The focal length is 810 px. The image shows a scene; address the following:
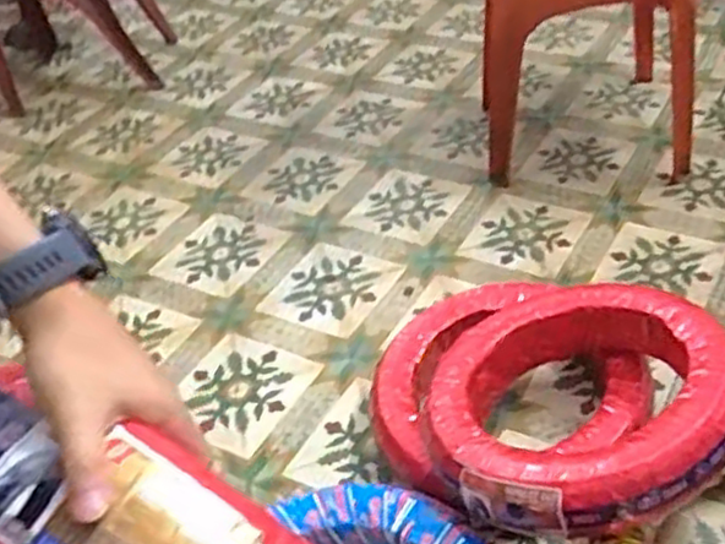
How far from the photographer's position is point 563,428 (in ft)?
3.928

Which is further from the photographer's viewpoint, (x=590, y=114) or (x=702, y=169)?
(x=590, y=114)

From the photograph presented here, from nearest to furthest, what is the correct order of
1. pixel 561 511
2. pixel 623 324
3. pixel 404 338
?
pixel 561 511
pixel 623 324
pixel 404 338

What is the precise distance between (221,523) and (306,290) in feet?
3.812

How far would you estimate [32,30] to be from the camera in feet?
8.244

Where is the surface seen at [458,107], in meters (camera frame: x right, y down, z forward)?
(0.231, -0.391, 1.909)

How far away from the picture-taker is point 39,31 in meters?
2.514

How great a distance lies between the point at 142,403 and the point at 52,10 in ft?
7.744

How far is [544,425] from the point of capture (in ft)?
3.997

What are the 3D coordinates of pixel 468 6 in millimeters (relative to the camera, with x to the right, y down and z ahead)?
(301, -749, 2266)

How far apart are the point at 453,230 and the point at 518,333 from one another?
47.2 centimetres

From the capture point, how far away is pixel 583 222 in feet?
5.101

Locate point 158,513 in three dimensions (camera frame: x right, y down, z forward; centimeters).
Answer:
(-9.5, 11.6, 40.9)

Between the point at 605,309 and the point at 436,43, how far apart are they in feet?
4.146

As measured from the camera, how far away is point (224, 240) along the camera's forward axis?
67.97 inches

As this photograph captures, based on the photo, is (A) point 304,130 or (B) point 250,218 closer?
(B) point 250,218

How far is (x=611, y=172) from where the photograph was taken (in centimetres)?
164.6

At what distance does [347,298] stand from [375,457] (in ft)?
1.238

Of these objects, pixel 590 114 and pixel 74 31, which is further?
pixel 74 31

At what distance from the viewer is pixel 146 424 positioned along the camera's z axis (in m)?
0.451

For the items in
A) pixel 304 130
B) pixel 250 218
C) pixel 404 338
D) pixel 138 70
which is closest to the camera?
pixel 404 338

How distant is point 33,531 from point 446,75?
70.05 inches

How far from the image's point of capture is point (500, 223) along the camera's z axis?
1.591m
